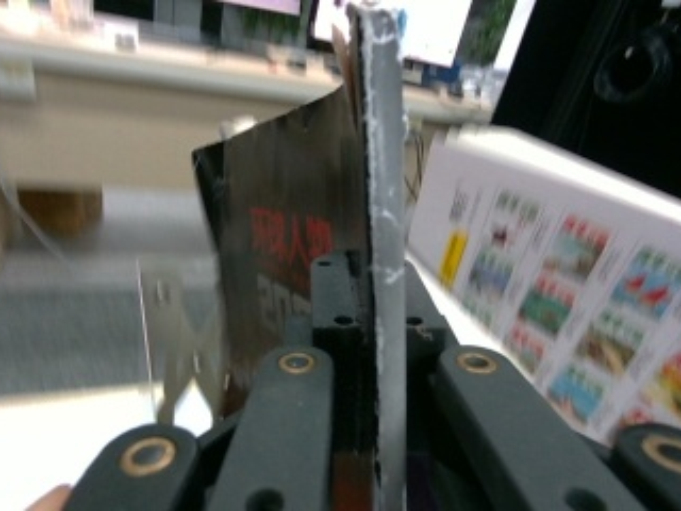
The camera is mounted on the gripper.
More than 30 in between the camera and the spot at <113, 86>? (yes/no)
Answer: yes
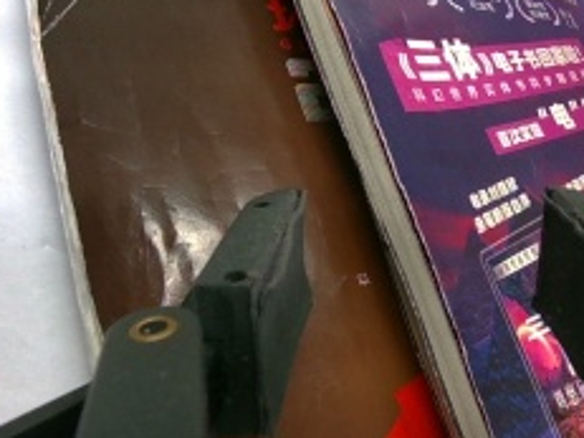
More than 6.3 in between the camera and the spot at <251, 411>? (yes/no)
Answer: no
